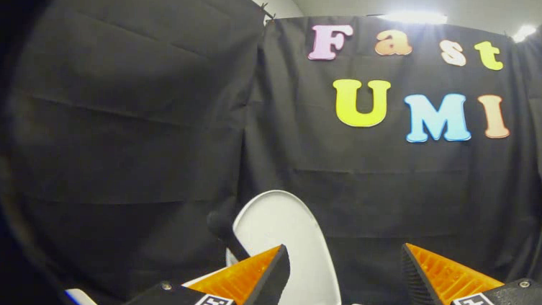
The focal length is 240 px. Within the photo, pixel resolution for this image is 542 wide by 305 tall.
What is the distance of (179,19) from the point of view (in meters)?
0.934

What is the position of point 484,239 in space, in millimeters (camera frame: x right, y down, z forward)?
(1047, 557, 766)

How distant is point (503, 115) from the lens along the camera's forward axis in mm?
807

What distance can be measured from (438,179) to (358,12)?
2927mm

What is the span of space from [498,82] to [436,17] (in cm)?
206.7

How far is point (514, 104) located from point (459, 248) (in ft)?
3.368

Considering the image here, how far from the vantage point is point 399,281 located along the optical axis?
0.912 meters

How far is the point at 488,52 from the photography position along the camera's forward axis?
0.894 metres

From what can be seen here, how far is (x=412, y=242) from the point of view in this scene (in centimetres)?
92.3

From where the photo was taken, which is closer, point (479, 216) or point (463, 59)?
point (479, 216)

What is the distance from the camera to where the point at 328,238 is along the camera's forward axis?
3.511ft

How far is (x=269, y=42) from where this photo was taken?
4.397 feet

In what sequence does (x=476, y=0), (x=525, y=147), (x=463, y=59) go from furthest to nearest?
1. (x=476, y=0)
2. (x=463, y=59)
3. (x=525, y=147)

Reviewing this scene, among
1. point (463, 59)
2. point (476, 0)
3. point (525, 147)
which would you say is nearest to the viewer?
point (525, 147)

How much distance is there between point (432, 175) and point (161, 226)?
1.256 metres

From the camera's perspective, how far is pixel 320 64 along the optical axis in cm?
126.4

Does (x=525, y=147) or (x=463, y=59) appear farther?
(x=463, y=59)

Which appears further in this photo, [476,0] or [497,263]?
[476,0]

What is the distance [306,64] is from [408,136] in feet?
2.430

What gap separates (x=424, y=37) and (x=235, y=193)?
1.522 m

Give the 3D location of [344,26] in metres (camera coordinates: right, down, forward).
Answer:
(0.403, -0.944, 1.279)

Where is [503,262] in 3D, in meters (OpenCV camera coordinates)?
(1.193, 0.758, 0.682)

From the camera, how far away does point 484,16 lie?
151.2 centimetres
